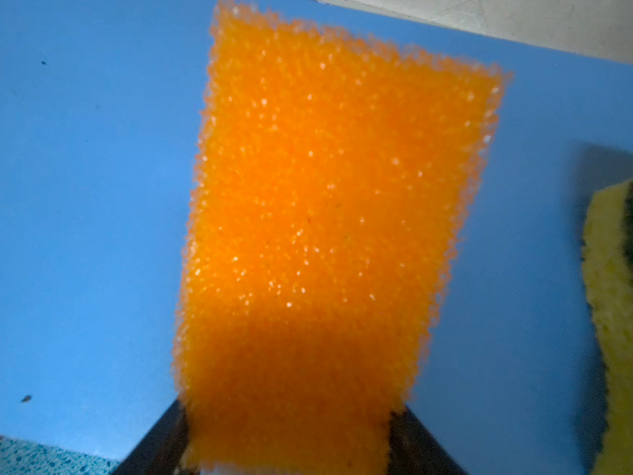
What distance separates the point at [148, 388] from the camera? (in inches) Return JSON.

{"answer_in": 3.7}

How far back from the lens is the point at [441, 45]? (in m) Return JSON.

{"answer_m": 0.135}

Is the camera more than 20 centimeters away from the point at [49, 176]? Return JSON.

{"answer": false}

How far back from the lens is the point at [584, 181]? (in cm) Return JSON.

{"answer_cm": 13.0}

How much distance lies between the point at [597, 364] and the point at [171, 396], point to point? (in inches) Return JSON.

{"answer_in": 6.6}

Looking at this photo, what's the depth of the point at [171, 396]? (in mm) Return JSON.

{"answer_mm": 95}

